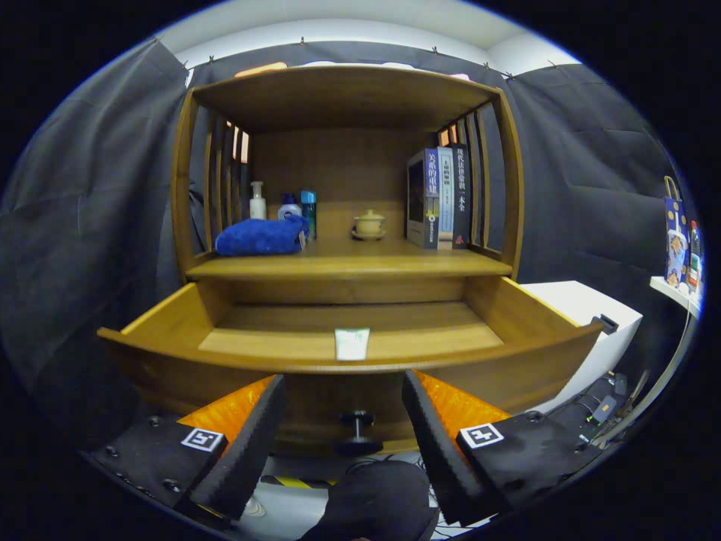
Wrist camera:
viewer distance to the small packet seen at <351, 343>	35.9 cm.
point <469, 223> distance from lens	50.5 cm.
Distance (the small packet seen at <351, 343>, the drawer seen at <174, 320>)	27.2 cm.
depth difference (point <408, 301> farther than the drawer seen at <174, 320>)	23.7 cm.
